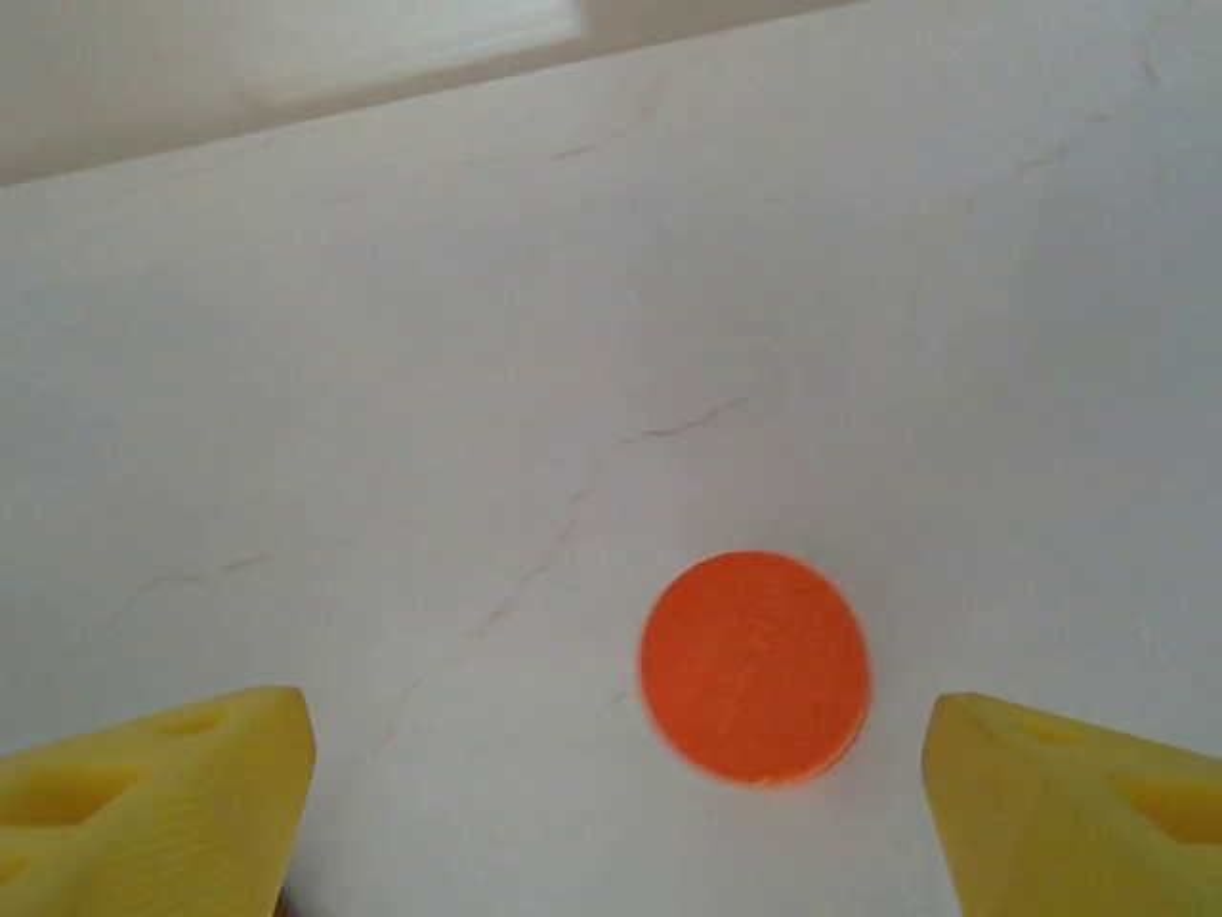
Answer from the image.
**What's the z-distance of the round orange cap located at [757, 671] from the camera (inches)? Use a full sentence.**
Seen from the camera, the round orange cap located at [757, 671] lies at a depth of 6.4 in.

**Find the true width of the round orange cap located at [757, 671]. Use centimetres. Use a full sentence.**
Edge to edge, the round orange cap located at [757, 671] spans 5.0 cm.

